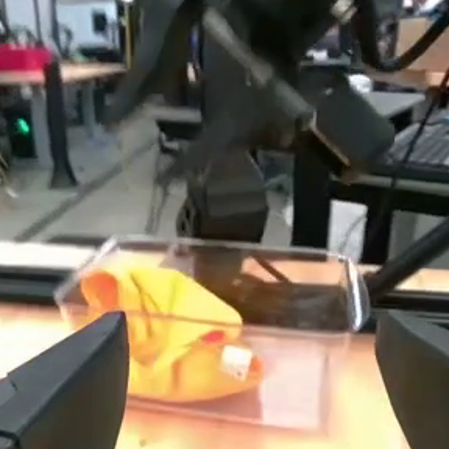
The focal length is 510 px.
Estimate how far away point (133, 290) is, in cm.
44.0
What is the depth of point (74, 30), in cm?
502.4
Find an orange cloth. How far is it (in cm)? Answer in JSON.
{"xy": [186, 325], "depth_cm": 39.4}
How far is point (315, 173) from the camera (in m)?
0.93
